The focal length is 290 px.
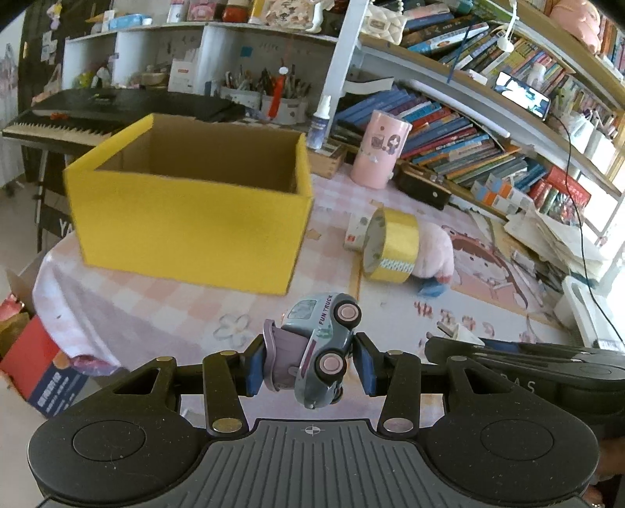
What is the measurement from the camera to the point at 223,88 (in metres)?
0.750

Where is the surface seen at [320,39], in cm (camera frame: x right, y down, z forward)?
(1.5, -60.0, 59.0)

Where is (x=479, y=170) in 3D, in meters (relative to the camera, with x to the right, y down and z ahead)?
(0.458, -0.274, 0.683)

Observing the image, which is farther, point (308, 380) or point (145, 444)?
point (308, 380)

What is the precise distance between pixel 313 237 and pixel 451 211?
0.432 metres

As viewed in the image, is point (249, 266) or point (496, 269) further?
point (496, 269)

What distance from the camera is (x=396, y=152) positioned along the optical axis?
547 mm

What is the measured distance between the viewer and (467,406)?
6.2 cm

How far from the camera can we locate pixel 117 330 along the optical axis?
8.73 inches

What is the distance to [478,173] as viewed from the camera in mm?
690

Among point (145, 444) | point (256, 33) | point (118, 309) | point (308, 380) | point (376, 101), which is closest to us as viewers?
point (145, 444)

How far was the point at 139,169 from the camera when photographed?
346 millimetres

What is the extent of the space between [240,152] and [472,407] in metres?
0.415

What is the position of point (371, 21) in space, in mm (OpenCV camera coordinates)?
(130, -561, 474)

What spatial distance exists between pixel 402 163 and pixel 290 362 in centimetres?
64.3

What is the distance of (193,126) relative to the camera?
0.357 meters

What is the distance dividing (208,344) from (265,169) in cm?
27.6

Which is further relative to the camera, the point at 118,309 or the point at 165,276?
the point at 165,276

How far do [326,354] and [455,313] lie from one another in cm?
30.5

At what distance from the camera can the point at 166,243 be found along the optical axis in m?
0.245

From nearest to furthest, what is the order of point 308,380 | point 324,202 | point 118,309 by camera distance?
point 308,380 < point 118,309 < point 324,202

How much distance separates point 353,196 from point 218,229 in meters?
0.353

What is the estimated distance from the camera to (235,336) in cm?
25.2
